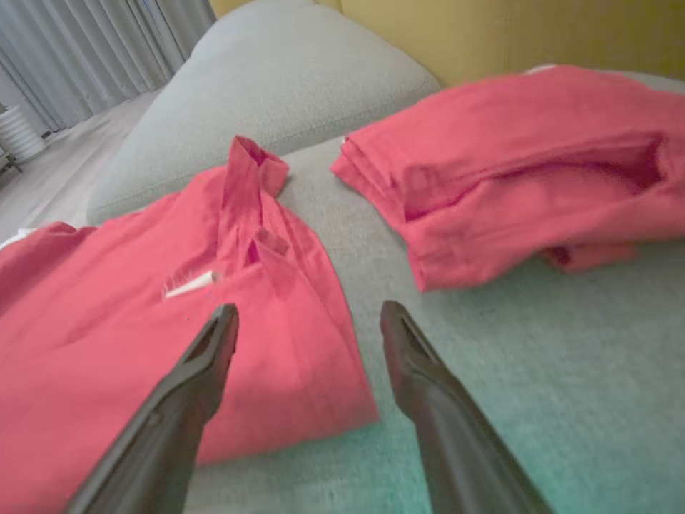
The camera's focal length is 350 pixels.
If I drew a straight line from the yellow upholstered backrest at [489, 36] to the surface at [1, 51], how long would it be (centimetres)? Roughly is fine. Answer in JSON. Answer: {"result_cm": 412}
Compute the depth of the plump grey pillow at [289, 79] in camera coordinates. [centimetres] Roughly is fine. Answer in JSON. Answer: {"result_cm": 53}
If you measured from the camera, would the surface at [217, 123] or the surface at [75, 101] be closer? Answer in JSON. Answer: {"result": "surface at [217, 123]"}
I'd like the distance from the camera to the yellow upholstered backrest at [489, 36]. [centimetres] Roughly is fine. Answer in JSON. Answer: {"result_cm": 42}
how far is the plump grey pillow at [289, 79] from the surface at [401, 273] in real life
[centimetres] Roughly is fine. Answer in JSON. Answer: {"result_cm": 47}
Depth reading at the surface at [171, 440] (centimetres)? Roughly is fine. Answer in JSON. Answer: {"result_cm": 6}
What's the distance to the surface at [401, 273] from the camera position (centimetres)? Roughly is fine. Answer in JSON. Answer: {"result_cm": 16}
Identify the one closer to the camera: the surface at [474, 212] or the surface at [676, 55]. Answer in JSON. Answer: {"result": "surface at [474, 212]"}
